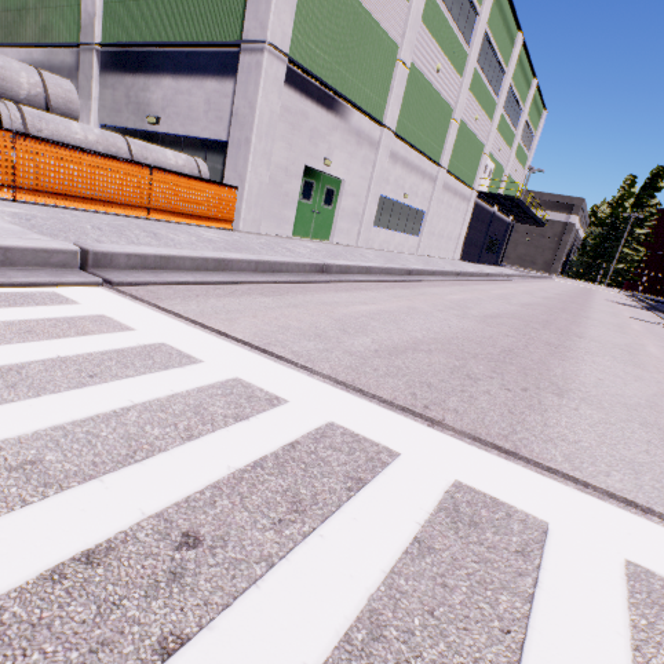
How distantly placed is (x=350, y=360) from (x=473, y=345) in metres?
2.24

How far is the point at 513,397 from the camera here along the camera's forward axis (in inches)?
140

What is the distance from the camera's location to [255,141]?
43.3 feet

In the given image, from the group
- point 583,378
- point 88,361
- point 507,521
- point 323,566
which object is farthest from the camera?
point 583,378

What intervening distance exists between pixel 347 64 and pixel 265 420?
17.2 metres

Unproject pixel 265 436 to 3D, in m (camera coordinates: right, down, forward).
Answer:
(-0.32, 0.50, 2.07)

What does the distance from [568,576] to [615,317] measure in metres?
14.9

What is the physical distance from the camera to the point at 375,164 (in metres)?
19.8

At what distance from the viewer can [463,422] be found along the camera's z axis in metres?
2.80

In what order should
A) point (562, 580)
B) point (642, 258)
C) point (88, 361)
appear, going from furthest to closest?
point (642, 258) > point (88, 361) > point (562, 580)

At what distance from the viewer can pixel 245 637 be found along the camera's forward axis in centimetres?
106

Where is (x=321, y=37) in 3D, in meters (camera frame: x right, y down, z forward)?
(-0.36, -9.31, 14.68)

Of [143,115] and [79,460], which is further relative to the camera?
[143,115]

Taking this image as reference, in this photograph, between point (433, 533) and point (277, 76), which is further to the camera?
point (277, 76)

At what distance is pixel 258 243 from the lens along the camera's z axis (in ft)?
41.1

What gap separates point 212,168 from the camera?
1446 centimetres

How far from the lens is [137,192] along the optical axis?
10.6 m

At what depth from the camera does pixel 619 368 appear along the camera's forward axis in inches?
228

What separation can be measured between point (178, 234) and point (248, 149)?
482 cm

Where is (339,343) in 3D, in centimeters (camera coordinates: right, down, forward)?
(6, 12, 401)

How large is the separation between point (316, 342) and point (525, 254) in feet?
238

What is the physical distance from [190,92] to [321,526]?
16.0 m

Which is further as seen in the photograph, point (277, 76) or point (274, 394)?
point (277, 76)
